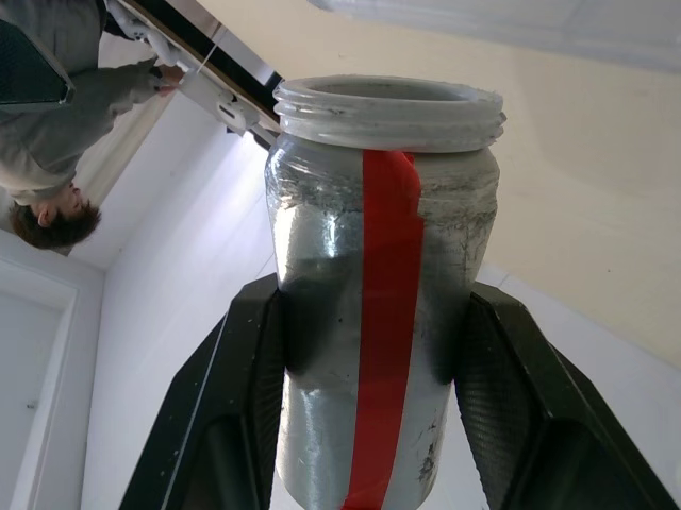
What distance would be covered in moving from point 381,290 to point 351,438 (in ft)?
0.12

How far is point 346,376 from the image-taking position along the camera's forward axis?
0.08 metres

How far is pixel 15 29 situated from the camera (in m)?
0.14

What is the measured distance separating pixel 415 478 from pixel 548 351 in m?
0.05

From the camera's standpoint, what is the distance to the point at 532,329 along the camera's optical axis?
7.1cm

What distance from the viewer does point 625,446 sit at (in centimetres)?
6.0

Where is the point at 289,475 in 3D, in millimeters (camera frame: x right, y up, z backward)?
(-12, -54, -103)

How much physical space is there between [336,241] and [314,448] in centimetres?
5.1

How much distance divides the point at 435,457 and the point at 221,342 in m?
0.06

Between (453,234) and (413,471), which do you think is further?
(413,471)

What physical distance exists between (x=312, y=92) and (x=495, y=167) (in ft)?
0.11

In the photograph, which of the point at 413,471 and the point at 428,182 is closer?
the point at 428,182

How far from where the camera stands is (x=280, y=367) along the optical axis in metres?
0.08

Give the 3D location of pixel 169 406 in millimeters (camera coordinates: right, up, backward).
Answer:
(-25, -22, -62)

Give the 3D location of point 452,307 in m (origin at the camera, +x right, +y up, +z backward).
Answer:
(0.021, -0.009, -0.077)

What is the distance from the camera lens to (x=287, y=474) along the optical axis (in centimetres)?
10.3

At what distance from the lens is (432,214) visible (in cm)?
6.7

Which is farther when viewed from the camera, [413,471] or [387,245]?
[413,471]

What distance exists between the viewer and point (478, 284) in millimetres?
88

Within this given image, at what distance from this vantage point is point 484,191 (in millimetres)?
70
